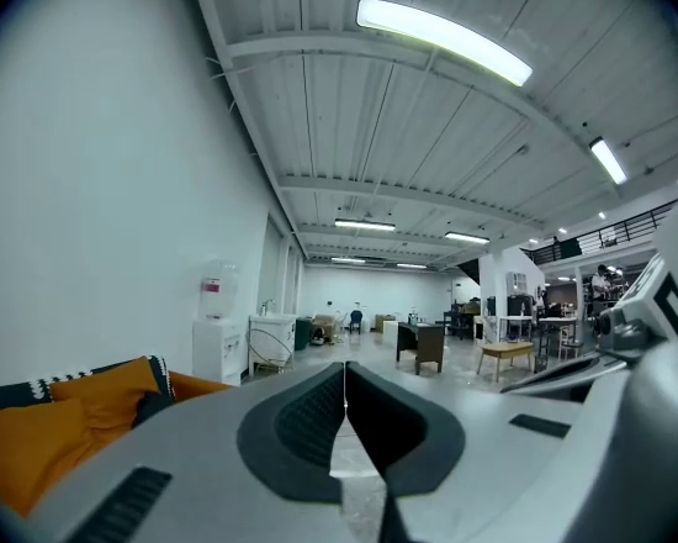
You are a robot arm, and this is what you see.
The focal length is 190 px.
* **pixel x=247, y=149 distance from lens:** 1.8m
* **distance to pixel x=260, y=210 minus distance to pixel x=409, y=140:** 0.7m
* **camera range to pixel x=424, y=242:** 4.3m
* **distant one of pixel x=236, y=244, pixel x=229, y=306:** pixel x=236, y=244
